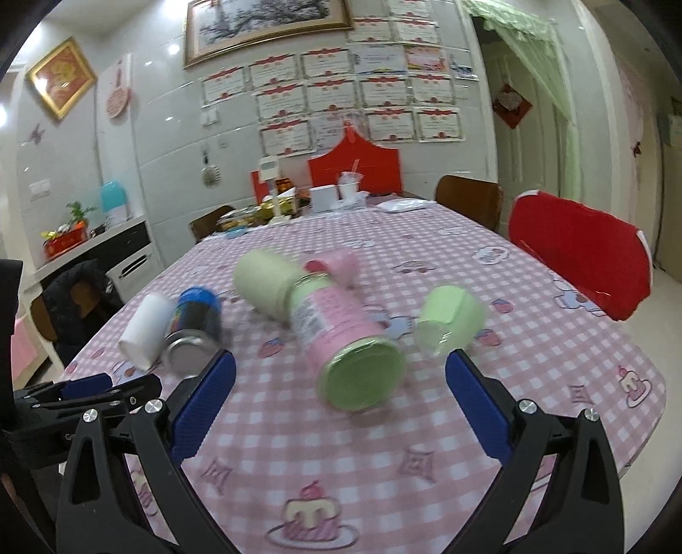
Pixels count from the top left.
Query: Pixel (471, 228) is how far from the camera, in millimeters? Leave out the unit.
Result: 546
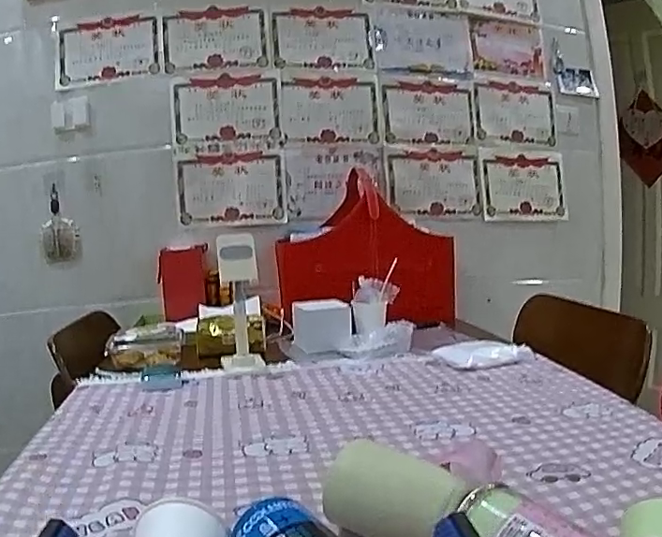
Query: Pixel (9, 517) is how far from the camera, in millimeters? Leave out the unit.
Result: 445
